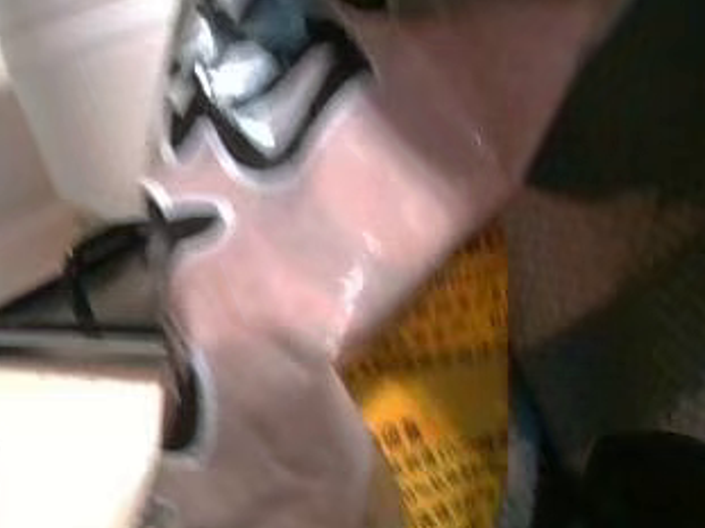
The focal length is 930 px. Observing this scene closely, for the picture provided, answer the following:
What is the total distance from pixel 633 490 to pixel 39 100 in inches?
15.11

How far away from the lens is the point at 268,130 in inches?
3.24

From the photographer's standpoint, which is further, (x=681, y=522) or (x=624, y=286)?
(x=624, y=286)

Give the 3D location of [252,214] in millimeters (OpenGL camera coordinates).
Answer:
(-9, 4, -79)

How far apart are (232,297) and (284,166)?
0.013 metres

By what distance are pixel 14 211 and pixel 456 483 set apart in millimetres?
525

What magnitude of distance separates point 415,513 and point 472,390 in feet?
0.046

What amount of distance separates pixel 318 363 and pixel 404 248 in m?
0.013

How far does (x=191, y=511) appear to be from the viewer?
73 millimetres

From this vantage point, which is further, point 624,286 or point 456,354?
point 624,286

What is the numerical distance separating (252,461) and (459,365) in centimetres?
2.4

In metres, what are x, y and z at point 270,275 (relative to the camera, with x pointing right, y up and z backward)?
(-0.007, -0.001, -0.076)

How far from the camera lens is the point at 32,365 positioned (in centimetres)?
41.4

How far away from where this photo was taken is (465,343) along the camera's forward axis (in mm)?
87

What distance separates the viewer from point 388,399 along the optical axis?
8.1 centimetres

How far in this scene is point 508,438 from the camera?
3.68 inches

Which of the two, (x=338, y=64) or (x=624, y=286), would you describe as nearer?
(x=338, y=64)

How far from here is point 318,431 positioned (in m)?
0.070

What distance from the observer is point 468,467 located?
85 mm

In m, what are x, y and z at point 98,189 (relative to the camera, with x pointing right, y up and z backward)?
(-0.117, 0.035, -0.419)

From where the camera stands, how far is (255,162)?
8.2cm
